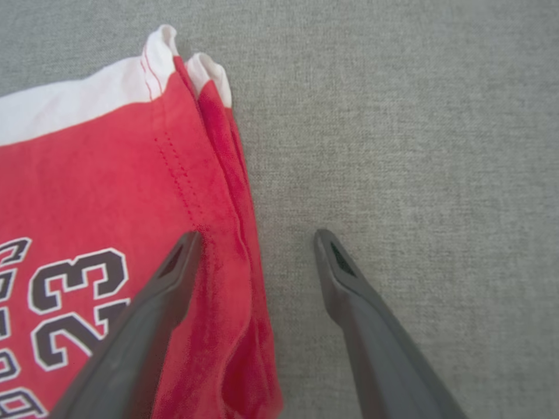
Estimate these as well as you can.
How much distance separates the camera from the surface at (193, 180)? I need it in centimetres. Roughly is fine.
11 centimetres
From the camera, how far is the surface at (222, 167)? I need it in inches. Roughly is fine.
4 inches
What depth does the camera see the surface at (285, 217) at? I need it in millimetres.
108 millimetres
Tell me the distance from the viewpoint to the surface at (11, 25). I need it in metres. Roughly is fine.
0.16 metres
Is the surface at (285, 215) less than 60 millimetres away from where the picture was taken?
No
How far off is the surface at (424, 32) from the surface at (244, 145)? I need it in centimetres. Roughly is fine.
9 centimetres
